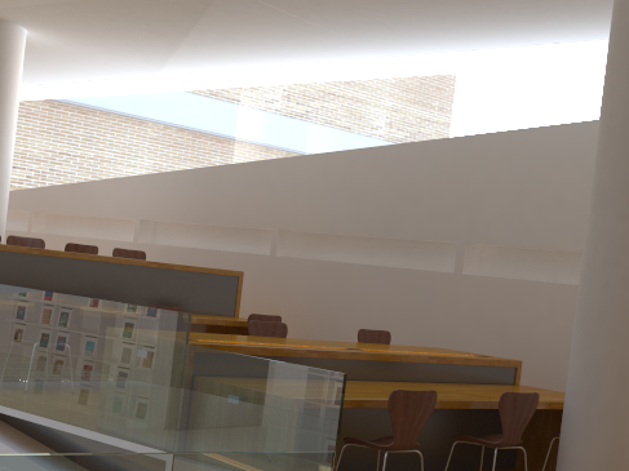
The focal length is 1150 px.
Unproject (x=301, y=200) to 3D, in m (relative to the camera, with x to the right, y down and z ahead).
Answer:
(-0.13, -0.33, 10.92)

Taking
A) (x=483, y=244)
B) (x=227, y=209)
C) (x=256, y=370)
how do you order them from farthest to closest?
(x=227, y=209) > (x=483, y=244) > (x=256, y=370)

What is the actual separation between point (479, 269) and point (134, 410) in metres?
4.20

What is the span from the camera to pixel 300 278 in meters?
10.8

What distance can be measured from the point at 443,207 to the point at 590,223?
312cm

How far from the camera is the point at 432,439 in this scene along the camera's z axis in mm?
7677

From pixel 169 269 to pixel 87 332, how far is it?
3.01 m

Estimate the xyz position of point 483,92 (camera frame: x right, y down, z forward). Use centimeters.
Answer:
(140, -119, 977)

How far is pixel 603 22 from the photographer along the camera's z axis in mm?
8516

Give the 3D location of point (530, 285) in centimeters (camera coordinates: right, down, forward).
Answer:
(167, 40, 911)

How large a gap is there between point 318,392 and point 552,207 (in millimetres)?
4084

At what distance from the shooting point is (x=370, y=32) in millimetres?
9690

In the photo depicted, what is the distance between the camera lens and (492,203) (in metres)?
9.44

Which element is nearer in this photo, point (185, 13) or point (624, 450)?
point (624, 450)

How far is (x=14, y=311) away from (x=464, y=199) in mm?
4089

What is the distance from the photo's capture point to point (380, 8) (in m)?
8.97

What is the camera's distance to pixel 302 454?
17.4 ft

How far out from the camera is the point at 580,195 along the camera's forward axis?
8.91 meters

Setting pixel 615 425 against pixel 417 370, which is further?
pixel 417 370

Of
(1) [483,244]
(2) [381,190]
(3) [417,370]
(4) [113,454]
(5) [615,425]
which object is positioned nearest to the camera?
(4) [113,454]

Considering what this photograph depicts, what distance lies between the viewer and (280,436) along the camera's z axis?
5.65m

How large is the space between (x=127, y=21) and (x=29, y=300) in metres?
4.30

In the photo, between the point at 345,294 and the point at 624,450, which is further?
the point at 345,294
